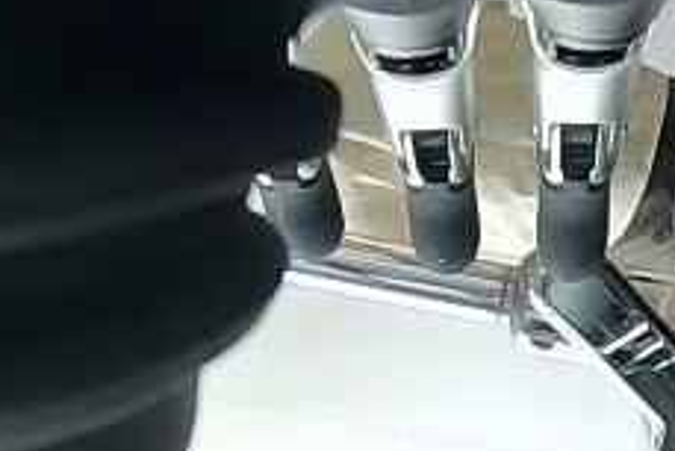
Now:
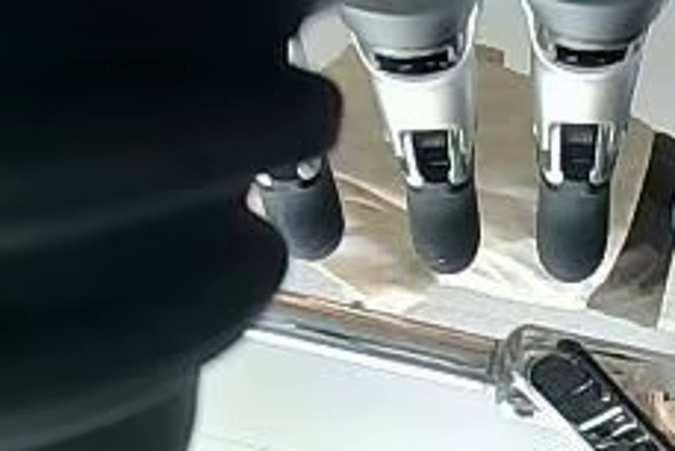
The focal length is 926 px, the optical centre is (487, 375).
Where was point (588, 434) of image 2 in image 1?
[612, 359]
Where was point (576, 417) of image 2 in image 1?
[599, 339]
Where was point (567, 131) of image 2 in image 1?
on the gripper
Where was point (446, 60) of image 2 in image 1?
on the gripper
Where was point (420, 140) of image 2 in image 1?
on the gripper
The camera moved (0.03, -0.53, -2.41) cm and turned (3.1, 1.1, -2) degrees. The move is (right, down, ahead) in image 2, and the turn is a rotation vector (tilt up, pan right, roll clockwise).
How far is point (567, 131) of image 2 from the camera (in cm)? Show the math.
In image 1: it moves with the camera, so can't triangulate
Depth by eye ≈ 16.3 cm
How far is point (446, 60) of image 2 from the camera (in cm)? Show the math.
In image 1: it moves with the camera, so can't triangulate
Depth by eye ≈ 15.0 cm
